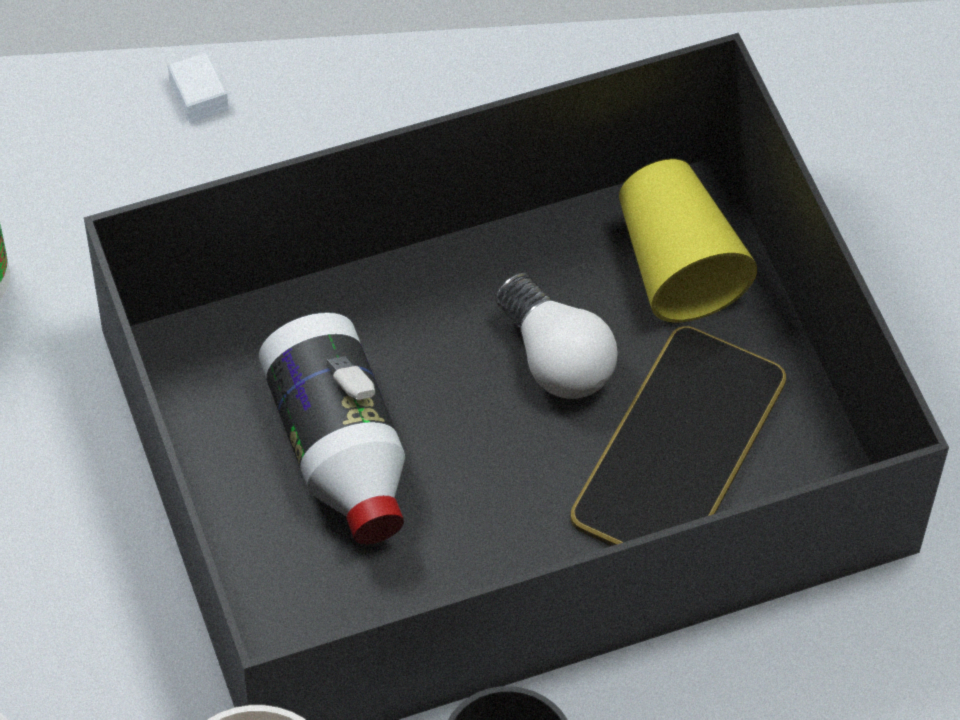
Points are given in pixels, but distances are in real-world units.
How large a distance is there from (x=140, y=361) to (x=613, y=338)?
0.28 metres

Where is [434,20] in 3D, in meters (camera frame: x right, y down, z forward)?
(-0.043, -0.319, 2.936)

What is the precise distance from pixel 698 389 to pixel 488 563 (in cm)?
16.7

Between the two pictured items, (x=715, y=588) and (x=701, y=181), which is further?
(x=701, y=181)

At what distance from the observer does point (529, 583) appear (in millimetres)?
1648

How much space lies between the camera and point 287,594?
176.9cm

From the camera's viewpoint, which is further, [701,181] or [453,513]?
[701,181]

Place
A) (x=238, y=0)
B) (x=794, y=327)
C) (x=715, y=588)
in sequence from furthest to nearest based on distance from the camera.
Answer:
(x=238, y=0) → (x=794, y=327) → (x=715, y=588)

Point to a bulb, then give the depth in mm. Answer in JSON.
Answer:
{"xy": [559, 340], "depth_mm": 1801}

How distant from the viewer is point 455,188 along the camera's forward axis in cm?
186.2

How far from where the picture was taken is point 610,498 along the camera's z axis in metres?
1.79

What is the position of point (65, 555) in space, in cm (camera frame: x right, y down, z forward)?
(-23.7, 11.2, 178.3)

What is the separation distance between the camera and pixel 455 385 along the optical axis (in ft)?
6.05

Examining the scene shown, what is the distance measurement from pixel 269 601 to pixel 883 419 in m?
0.36

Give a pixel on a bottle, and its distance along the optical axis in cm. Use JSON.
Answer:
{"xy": [336, 424], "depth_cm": 176.0}

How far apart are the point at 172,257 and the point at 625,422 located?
0.922 ft

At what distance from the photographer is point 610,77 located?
5.980 ft

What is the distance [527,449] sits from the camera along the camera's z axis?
5.975 ft

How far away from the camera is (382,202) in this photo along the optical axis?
1.85 metres
